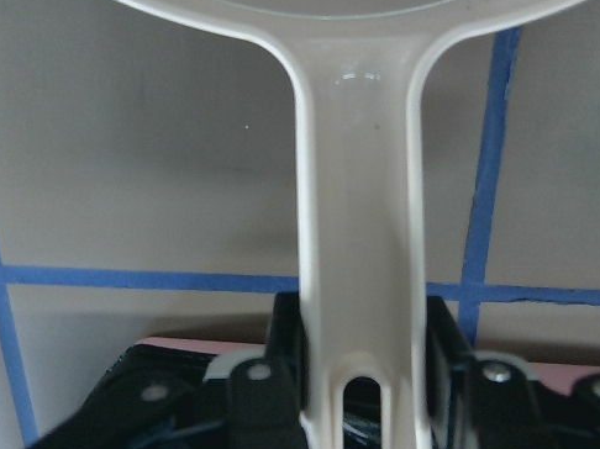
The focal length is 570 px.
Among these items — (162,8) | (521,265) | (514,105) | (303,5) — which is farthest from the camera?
(521,265)

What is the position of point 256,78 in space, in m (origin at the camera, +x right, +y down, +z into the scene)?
(-0.018, -0.060, 0.234)

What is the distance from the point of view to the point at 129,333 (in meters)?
0.274

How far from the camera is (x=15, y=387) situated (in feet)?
0.947

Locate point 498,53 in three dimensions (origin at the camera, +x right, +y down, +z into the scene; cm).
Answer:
(8.0, -6.9, 22.6)

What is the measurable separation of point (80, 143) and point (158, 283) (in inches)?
2.78

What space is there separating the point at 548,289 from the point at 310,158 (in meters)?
0.164

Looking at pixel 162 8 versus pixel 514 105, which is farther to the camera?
pixel 514 105

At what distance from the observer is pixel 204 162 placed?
24.6 centimetres

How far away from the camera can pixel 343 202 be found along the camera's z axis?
144 mm

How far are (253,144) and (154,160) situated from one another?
44 mm

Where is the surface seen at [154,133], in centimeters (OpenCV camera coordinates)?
(-6.2, -3.9, 24.4)

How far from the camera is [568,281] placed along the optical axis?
25.4 cm

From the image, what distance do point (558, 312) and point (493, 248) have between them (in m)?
0.045

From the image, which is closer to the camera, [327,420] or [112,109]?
[327,420]

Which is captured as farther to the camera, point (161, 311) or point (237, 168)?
point (161, 311)

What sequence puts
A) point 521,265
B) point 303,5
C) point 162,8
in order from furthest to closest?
point 521,265 > point 303,5 > point 162,8

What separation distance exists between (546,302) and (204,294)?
0.156 m

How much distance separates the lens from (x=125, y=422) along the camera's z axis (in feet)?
0.317

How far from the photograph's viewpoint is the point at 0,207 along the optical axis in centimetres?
25.8

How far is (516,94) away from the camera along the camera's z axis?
231 millimetres

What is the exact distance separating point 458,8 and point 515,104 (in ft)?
0.334

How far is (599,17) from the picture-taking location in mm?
220
